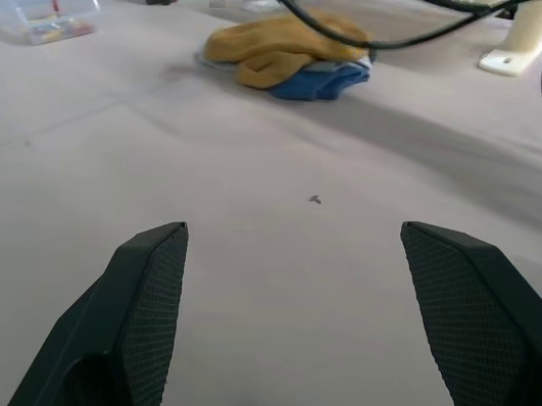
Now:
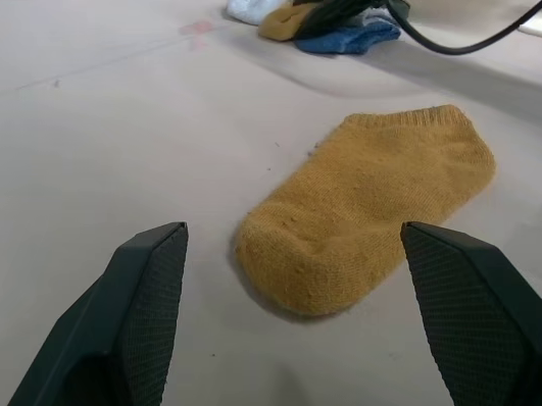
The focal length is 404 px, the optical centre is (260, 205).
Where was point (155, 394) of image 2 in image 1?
on the gripper
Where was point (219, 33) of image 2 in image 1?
[196, 80]
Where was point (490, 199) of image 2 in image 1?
hidden
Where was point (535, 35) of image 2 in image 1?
[495, 73]
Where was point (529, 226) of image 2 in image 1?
hidden
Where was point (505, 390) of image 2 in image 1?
on the gripper
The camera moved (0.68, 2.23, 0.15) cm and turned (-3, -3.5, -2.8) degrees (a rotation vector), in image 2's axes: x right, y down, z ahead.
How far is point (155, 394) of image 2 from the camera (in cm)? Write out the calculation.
Same point in image 1: it moves with the camera, so can't triangulate
Depth ~ 7.3 cm
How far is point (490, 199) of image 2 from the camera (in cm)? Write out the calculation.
Same point in image 1: hidden, so can't triangulate
Depth ~ 21.7 cm
